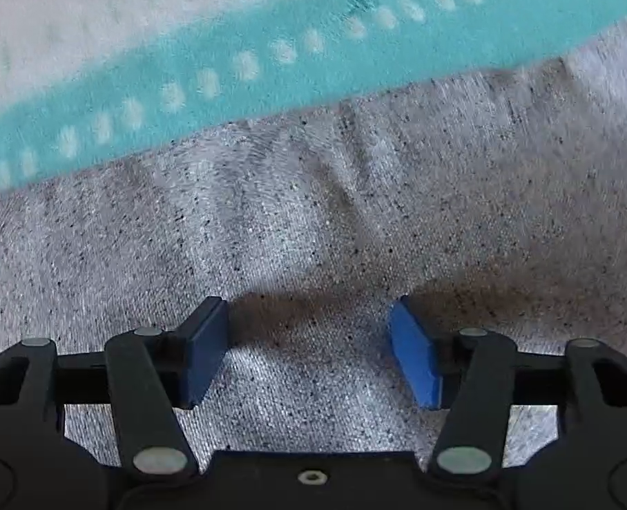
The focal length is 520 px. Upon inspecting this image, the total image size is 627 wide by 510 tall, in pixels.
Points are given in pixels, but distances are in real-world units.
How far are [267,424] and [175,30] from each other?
192 mm

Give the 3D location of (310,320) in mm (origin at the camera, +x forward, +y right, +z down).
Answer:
(157, -1, 20)

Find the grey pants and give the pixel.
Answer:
(241, 236)

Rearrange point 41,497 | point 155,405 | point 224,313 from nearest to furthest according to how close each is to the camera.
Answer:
point 41,497, point 155,405, point 224,313

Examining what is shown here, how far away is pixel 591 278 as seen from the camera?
6.27 inches

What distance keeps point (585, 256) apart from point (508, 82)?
0.075m

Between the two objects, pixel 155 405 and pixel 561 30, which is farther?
pixel 561 30

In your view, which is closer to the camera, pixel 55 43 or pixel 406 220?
pixel 406 220

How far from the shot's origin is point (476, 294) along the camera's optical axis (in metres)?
0.158

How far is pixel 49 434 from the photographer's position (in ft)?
0.213

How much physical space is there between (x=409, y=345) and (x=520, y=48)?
180 millimetres

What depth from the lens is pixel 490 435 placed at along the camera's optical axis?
2.73 inches

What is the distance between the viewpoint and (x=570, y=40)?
0.770 feet

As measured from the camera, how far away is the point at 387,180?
0.171 metres

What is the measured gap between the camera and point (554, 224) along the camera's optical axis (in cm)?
16.6

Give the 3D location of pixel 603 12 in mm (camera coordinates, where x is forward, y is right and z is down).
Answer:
(245, 172, -139)

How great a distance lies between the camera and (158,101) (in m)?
0.215

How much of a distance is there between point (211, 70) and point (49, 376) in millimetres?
173
